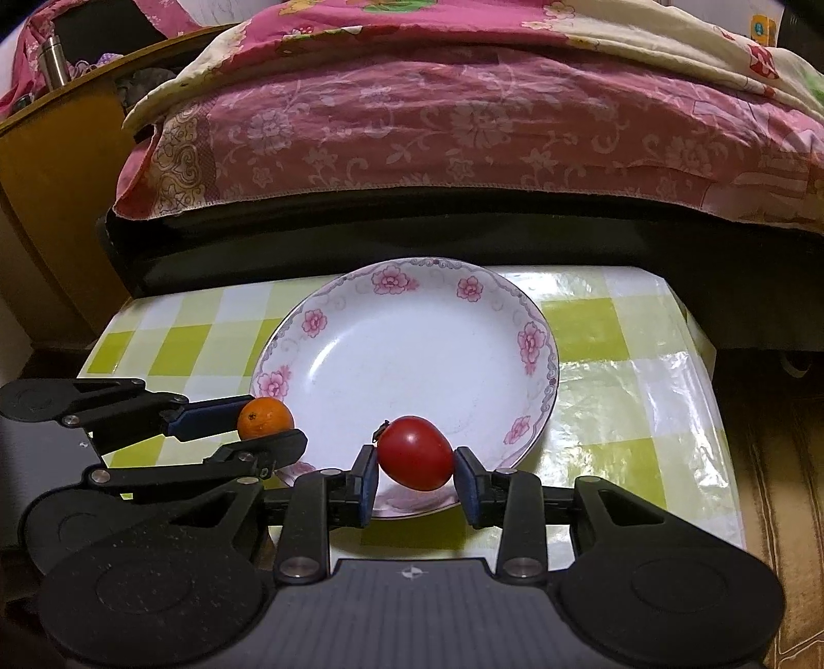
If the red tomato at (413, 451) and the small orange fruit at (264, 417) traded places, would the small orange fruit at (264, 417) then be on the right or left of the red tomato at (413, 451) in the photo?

right

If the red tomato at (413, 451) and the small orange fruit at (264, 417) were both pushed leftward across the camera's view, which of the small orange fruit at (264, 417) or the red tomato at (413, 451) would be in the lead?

the small orange fruit

